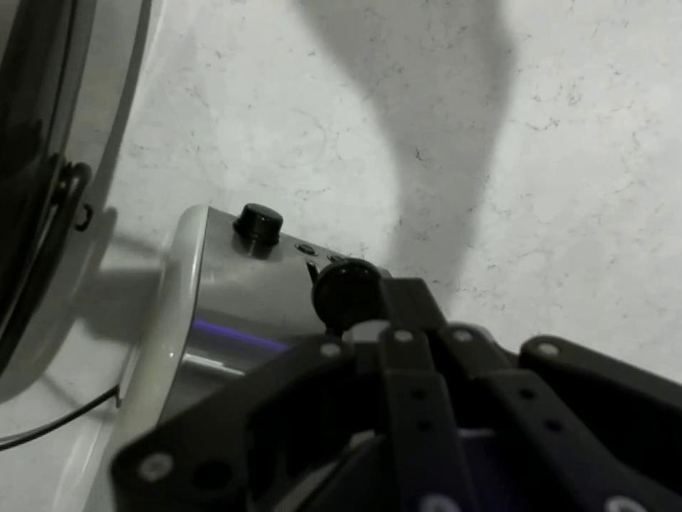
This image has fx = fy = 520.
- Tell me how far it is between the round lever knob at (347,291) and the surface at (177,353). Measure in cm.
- roughly 7.5 cm
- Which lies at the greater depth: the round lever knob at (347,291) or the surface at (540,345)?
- the round lever knob at (347,291)
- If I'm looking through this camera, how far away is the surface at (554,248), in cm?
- roughly 41.4 cm
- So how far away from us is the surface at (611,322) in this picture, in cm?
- roughly 45.3 cm
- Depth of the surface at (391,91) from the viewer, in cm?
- roughly 34.3 cm
